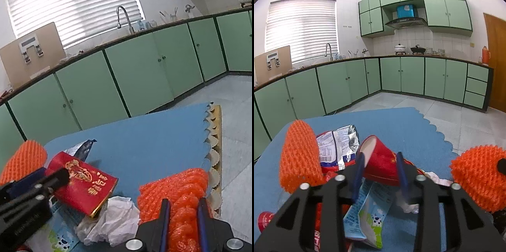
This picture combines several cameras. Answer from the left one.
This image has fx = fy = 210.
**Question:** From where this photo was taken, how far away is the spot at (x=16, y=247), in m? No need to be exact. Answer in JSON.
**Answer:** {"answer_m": 0.11}

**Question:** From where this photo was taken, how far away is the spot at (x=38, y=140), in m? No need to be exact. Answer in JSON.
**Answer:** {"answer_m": 1.56}

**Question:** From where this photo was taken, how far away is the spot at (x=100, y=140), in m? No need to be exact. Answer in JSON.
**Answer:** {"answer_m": 0.49}

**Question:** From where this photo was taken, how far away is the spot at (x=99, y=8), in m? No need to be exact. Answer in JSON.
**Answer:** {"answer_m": 2.04}

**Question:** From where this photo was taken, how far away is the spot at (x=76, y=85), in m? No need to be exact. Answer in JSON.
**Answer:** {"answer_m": 1.61}

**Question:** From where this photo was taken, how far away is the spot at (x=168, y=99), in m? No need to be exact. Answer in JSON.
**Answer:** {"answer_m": 1.93}

